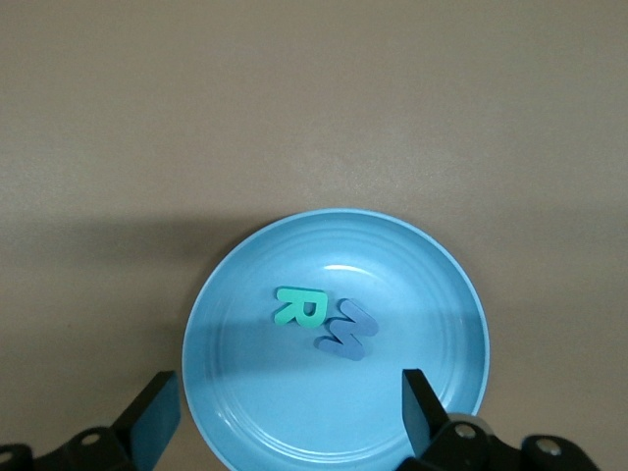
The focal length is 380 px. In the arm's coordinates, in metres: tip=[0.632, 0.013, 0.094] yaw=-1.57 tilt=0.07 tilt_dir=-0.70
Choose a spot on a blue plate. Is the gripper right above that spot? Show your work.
Blue plate: pixel (280, 402)
Spot straight below the gripper: (293, 318)
Gap right in the image ~ -0.010 m
Gap up in the image ~ -0.060 m
Image right, in the arm's axes = (cos(yaw), sin(yaw)) = (cos(-1.57), sin(-1.57)) = (0.001, -1.000)
Image up, in the arm's axes = (-sin(yaw), cos(yaw)) = (1.000, 0.001)
Move = gap right * image right + gap up * image up = -0.010 * (0.001, -1.000) + (-0.060) * (1.000, 0.001) = (-0.060, 0.010) m
New position = tip + move = (0.632, 0.013) + (-0.060, 0.010) = (0.572, 0.023) m
Length of the move = sqrt((-0.060)**2 + 0.010**2) = 0.061 m
Lined up (within 0.02 m)? 0.061 >= 0.02, so no
